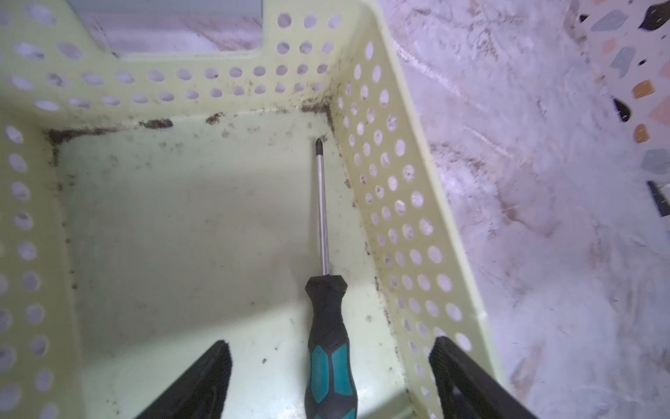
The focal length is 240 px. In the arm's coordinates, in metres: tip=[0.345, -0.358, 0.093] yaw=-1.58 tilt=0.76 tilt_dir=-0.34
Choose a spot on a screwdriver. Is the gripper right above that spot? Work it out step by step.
Screwdriver: pixel (328, 326)
Spot straight below the gripper: (298, 323)
Offset right in the picture ≈ 0.016 m
Offset up in the picture ≈ -0.001 m
Picture right, in the arm's axes = (cos(yaw), sin(yaw)) = (cos(-1.58), sin(-1.58)) = (-0.009, -1.000)
Picture up, in the arm's axes = (-sin(yaw), cos(yaw)) = (1.000, -0.009)
Move = offset right × picture right + offset up × picture up = 0.016 × (-0.009, -1.000) + (-0.001) × (1.000, -0.009) = (-0.001, -0.016) m
Target = tip + move = (0.345, -0.358) + (-0.001, -0.016) = (0.344, -0.374) m
Distance to move = √((-0.001)² + (-0.016)²) = 0.016 m
Lined up (within 0.02 m)? 0.016 < 0.02, so yes
